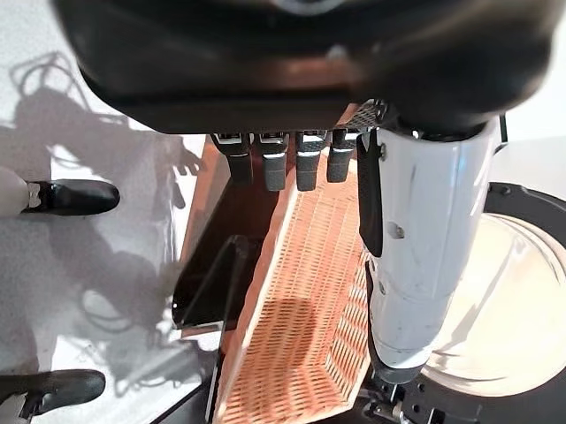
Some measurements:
distance between point (342, 353) and point (370, 393) (centimetres) = 10.2
distance between point (133, 348) and point (119, 282) (centimetres) = 15.0
distance between point (357, 344) and point (522, 218) (centimetres) = 32.6
camera depth of point (357, 344) (centimetres) = 44.7
camera-nearest of point (133, 348) and point (35, 138) = point (35, 138)
